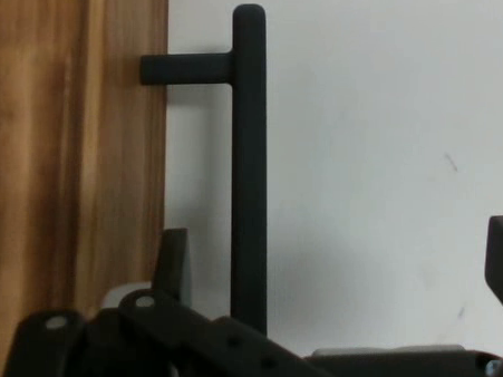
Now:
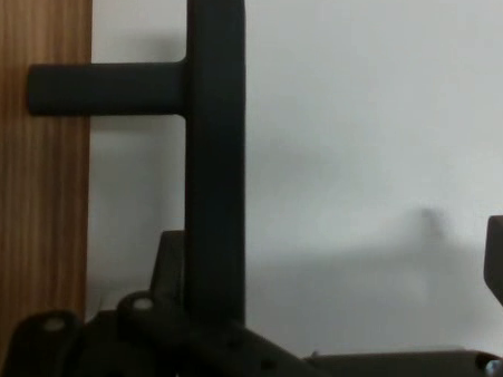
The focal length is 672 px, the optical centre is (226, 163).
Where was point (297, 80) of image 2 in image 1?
[357, 72]
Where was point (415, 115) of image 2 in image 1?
[436, 93]
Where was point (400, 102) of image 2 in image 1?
[426, 85]
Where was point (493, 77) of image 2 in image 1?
[486, 69]
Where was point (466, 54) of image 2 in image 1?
[468, 54]
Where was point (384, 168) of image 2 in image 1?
[416, 128]
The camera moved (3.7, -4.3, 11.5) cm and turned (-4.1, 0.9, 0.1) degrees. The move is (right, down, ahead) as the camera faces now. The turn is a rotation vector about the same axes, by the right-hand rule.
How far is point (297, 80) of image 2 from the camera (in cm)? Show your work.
In image 1: (357, 72)
Lens distortion: small
Corrected for the turn = (357, 72) rotated by (4.1, -0.9, -0.1) degrees = (347, 23)
Shift in y = 23 - 80 = -57 px
Pixels from centre = 23 - 163 = -140 px
Depth = (focal length * move down - pixels from centre * move ahead) / shift = (672 * (-4.3) - (-140) * 11.5) / (-57) = (-2889.6 - (-1610)) / (-57) = -1279.6 / (-57) = 22.4 cm
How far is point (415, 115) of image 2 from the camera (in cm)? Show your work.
In image 1: (436, 93)
Lens distortion: small
Corrected for the turn = (436, 93) rotated by (4.1, -0.9, -0.1) degrees = (426, 44)
Shift in y = 44 - 115 = -71 px
Pixels from centre = 44 - 163 = -119 px
Depth = (focal length * move down - pixels from centre * move ahead) / shift = (672 * (-4.3) - (-119) * 11.5) / (-71) = (-2889.6 - (-1368.5)) / (-71) = -1521.1 / (-71) = 21.4 cm
